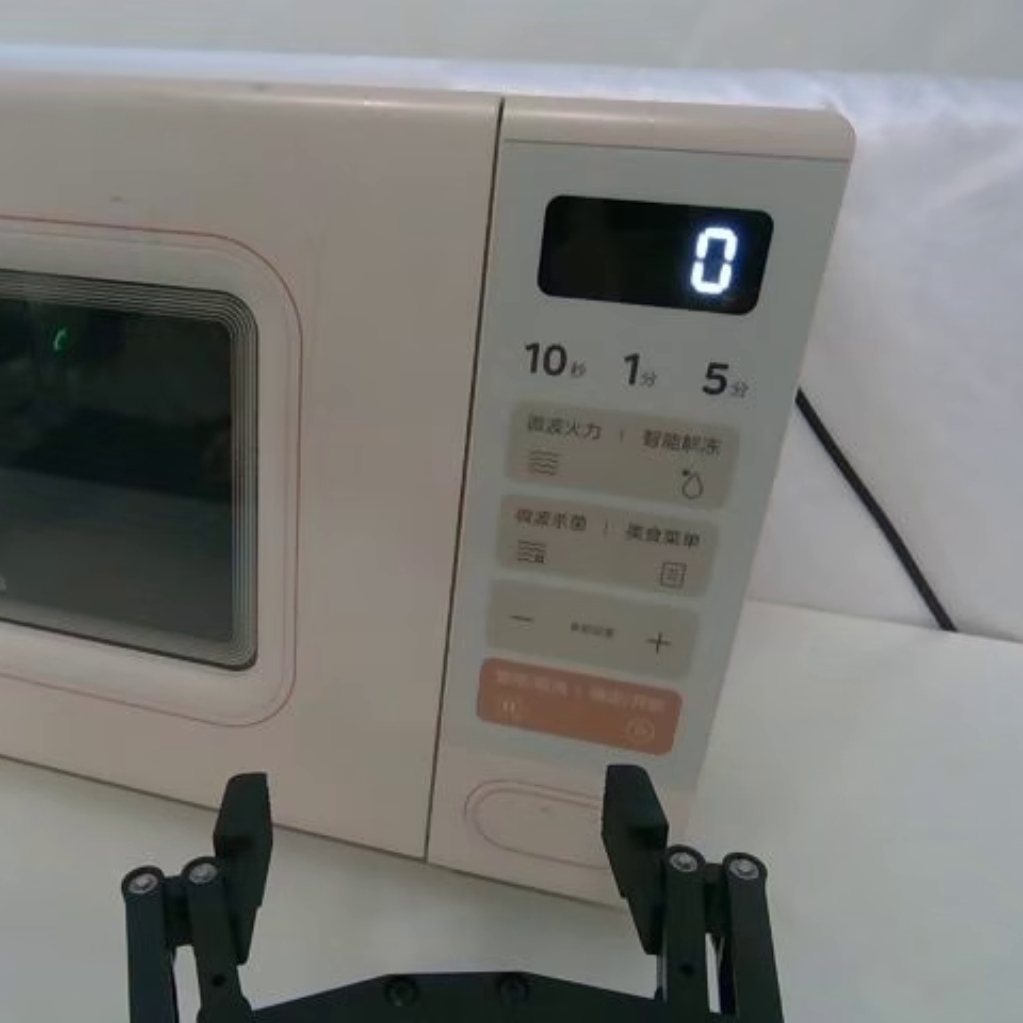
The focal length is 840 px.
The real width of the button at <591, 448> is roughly 21mm.
